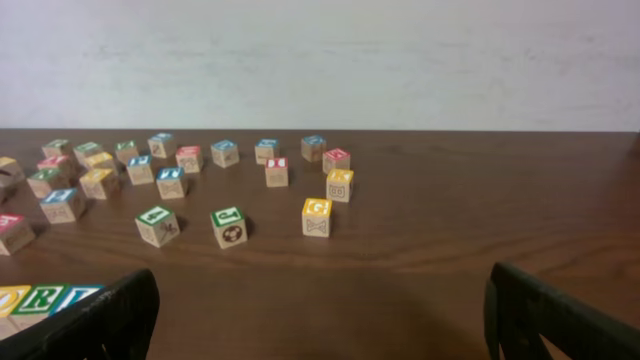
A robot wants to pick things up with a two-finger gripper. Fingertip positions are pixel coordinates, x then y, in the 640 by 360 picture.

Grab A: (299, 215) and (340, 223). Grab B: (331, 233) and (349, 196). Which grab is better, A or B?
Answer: A

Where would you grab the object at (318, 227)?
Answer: [[295, 221], [340, 225]]

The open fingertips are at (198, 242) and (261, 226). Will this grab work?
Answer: Yes

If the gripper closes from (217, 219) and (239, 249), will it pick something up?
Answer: Yes

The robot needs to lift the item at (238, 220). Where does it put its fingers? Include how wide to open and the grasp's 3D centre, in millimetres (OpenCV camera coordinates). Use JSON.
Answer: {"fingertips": [[206, 240], [253, 225]], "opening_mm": 52, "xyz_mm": [-95, 60, 357]}

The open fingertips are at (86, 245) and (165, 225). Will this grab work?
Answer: No

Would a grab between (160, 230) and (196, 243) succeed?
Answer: No

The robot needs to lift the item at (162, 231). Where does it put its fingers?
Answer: [[134, 224], [185, 240]]

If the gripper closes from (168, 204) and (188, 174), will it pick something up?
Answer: Yes

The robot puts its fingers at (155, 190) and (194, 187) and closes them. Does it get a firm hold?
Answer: Yes

